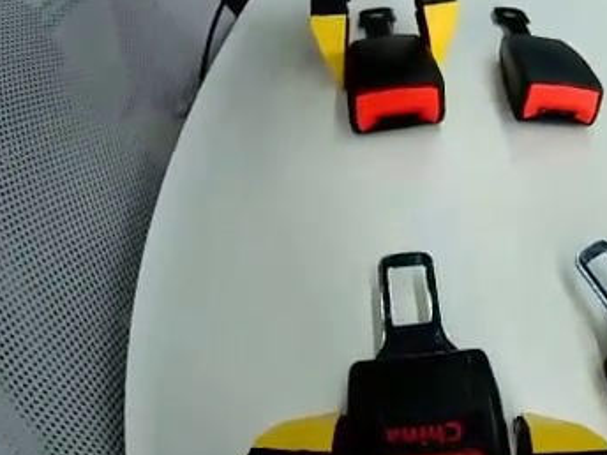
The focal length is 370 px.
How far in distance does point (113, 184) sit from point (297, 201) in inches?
5.20

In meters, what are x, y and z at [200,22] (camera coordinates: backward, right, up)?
(-0.318, -0.115, 0.197)

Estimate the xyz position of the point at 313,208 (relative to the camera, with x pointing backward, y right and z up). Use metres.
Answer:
(-0.185, 0.005, 0.009)

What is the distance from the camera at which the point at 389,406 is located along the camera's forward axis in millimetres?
108

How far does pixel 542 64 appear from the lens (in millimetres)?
164

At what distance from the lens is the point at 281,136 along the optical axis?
22.0cm

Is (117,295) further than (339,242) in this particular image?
Yes

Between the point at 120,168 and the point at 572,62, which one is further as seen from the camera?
the point at 120,168

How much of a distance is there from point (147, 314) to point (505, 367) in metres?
0.169

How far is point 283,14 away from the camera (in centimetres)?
32.6

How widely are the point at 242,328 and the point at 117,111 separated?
0.187 metres

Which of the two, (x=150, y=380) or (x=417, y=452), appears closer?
(x=417, y=452)

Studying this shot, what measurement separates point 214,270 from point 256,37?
0.229 m

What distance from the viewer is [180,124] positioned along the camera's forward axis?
0.940 ft

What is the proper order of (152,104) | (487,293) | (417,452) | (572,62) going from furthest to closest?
(152,104) → (572,62) → (487,293) → (417,452)

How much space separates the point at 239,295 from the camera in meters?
0.169

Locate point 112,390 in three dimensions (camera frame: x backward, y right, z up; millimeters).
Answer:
(-169, -110, -80)

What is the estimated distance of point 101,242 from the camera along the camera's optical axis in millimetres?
205

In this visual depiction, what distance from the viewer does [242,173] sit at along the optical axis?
21.2cm

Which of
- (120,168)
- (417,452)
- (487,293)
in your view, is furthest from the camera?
(120,168)

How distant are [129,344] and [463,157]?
0.199 meters

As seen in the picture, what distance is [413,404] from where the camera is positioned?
0.106 metres

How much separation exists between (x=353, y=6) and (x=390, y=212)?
23.5 centimetres
